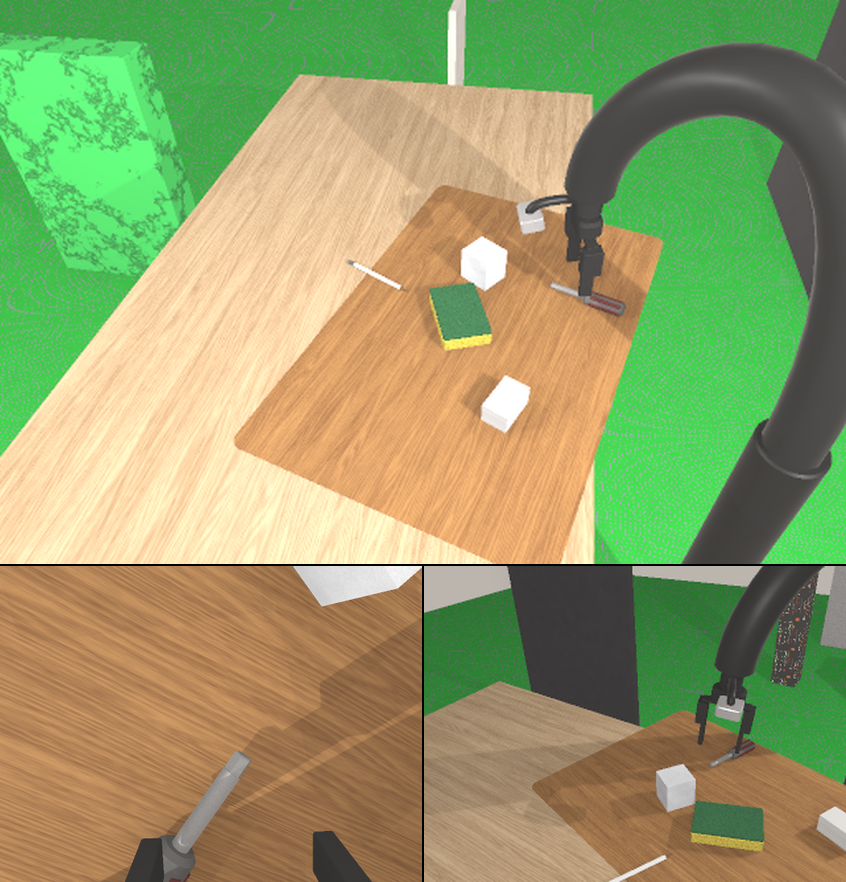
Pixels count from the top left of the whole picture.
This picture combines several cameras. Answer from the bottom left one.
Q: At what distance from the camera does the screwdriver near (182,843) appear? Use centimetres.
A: 16.3 cm.
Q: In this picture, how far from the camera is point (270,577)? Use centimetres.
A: 15.5 cm.
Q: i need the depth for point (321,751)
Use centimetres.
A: 17.9 cm.
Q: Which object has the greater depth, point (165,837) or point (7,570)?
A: Point (165,837).
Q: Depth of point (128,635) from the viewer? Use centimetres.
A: 15.4 cm.
